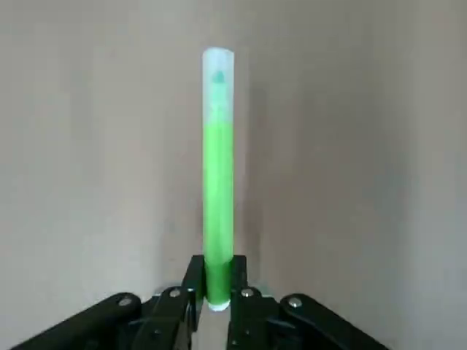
Q: How wide is the green pen, so I know how far to open the claw? No need to be exact. Tell me briefly.
A: The true width of the green pen is 15 millimetres.
Q: depth from camera for the green pen
No need to be exact. Tell me briefly.
A: The green pen lies at roughly 135 millimetres from the camera.
Q: What is the maximum extent of the green pen? No need to be exact. Tell me briefly.
A: The true length of the green pen, not its pixel size, is 130 millimetres.
